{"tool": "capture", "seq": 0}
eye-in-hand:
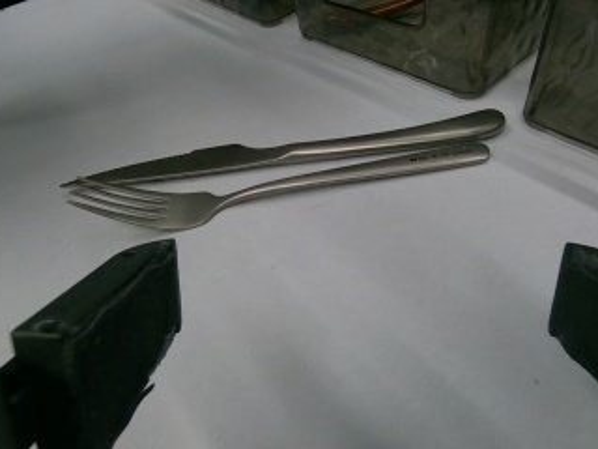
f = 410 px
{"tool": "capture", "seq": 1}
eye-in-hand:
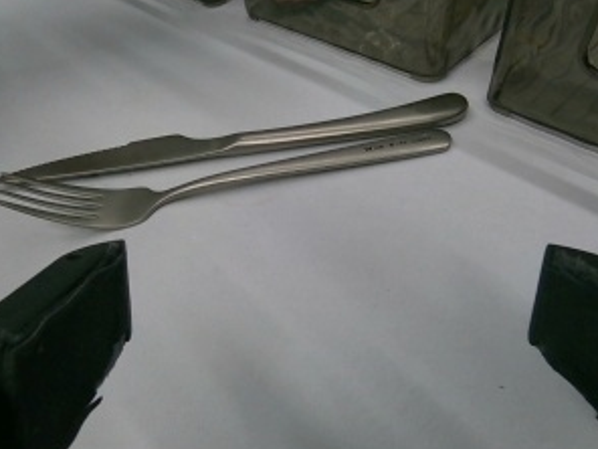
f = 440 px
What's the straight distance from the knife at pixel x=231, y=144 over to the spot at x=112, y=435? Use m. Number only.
0.127
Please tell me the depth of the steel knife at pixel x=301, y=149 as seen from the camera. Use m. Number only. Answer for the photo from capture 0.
0.207
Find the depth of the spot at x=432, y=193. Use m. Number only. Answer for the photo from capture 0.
0.178
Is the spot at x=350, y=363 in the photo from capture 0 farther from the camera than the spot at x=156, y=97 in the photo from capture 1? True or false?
False
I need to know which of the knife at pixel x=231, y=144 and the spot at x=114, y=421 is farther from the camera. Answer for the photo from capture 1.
knife at pixel x=231, y=144
